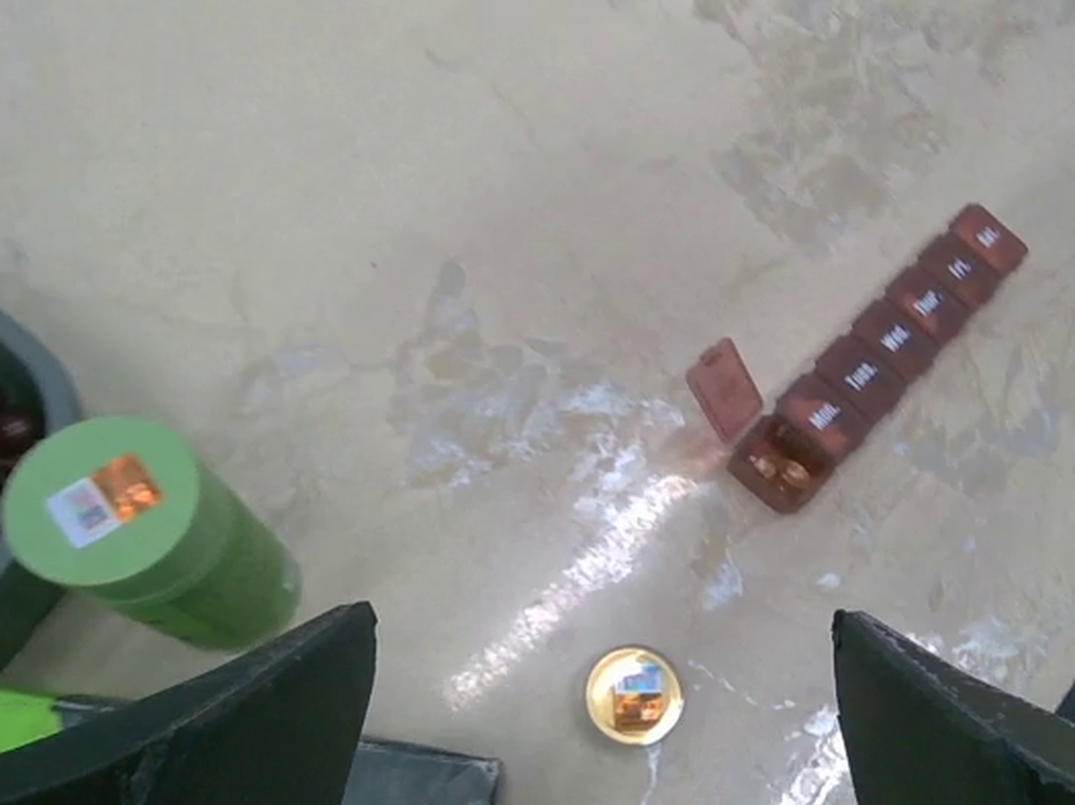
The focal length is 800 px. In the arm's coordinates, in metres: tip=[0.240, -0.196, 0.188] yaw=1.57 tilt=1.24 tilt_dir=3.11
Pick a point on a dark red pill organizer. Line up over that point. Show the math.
Dark red pill organizer: at (787, 454)
Going straight down, the gripper lands at: (574, 734)
Error right in the picture ~ 0.090 m
Error up in the picture ~ 0.119 m
Picture right, in the arm's axes = (cos(yaw), sin(yaw)) = (cos(1.57), sin(1.57)) = (0.001, 1.000)
Picture up, in the arm's axes = (-sin(yaw), cos(yaw)) = (-1.000, 0.001)
Move = error right * picture right + error up * picture up = 0.090 * (0.001, 1.000) + 0.119 * (-1.000, 0.001) = (-0.119, 0.090) m
Target = tip + move = (0.240, -0.196) + (-0.119, 0.090) = (0.121, -0.106) m
Length of the move = sqrt((-0.119)**2 + 0.090**2) = 0.149 m
Lined up already (within 0.02 m)? 0.149 >= 0.02, so no
